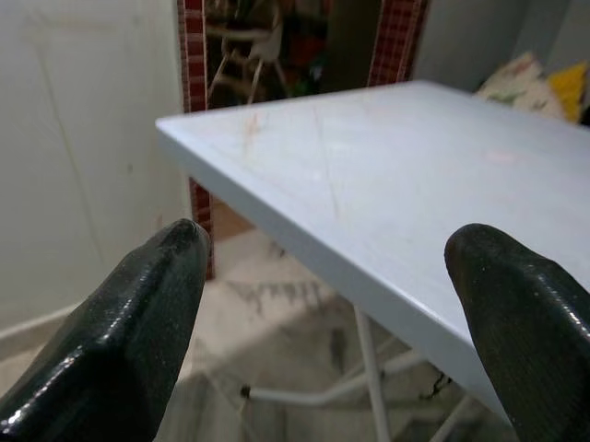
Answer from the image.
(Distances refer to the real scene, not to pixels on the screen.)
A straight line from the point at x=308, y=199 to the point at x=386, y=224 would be 9 cm long.
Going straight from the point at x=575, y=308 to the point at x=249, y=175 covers 40 cm.
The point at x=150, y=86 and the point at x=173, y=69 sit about 7 cm from each other.
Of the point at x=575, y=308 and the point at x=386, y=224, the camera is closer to the point at x=575, y=308.
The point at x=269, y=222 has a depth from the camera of 40 cm.
